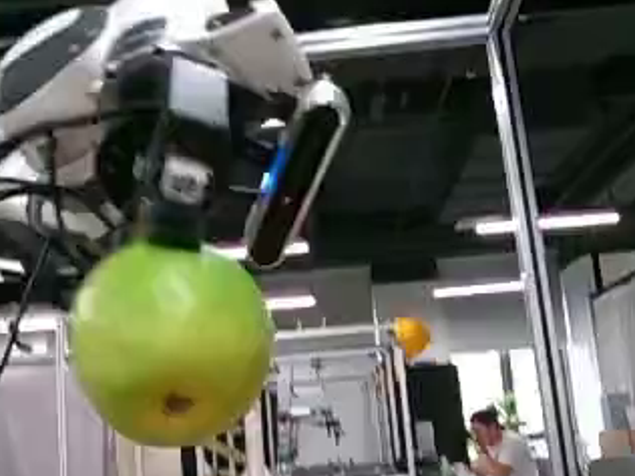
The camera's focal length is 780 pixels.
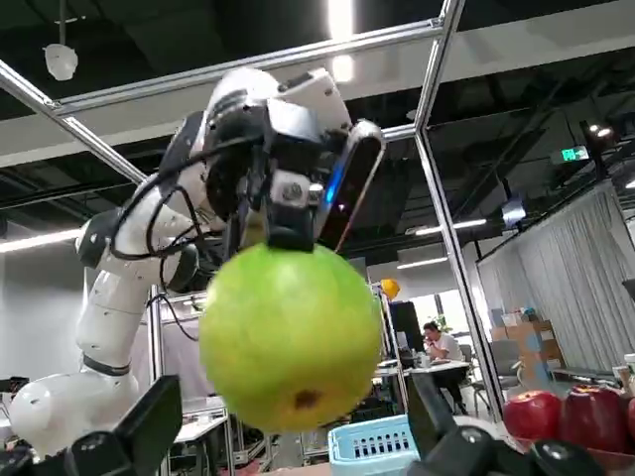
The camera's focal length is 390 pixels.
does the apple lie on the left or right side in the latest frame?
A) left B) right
B) right
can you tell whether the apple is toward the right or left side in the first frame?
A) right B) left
B) left
